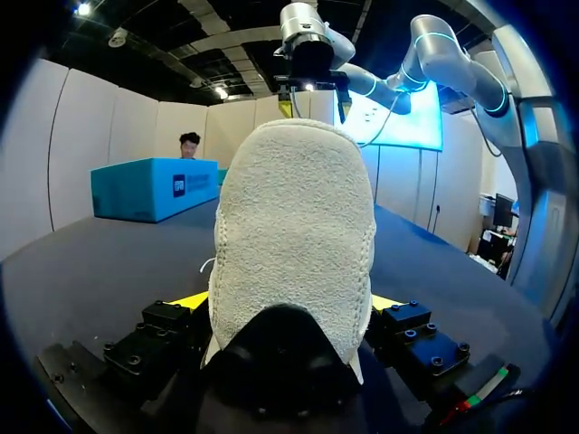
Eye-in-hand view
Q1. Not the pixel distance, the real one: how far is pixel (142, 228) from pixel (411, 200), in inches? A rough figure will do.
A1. Close to 88 in.

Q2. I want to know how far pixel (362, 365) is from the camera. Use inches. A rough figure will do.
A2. I'd estimate 4 in.

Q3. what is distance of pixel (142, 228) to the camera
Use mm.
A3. About 310 mm from the camera.

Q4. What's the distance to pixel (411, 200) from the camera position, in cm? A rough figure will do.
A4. The depth is 179 cm.

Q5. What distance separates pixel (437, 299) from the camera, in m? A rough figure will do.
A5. 0.15 m.

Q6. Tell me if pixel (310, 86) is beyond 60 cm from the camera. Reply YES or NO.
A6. NO.

